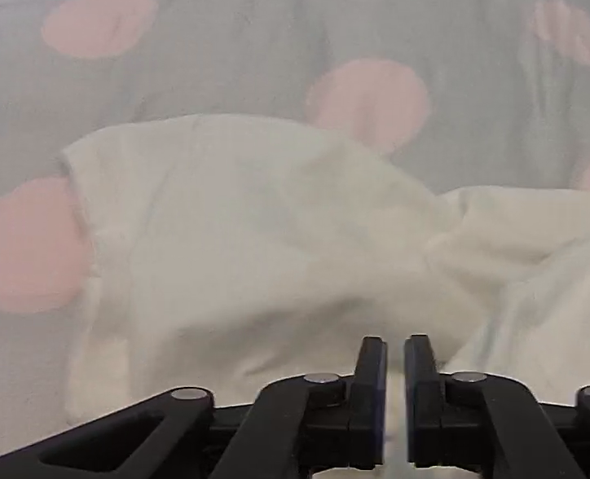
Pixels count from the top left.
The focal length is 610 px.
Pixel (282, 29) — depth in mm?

356 millimetres

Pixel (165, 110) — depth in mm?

314 millimetres

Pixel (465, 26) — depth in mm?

380 millimetres

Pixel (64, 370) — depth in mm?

243 millimetres

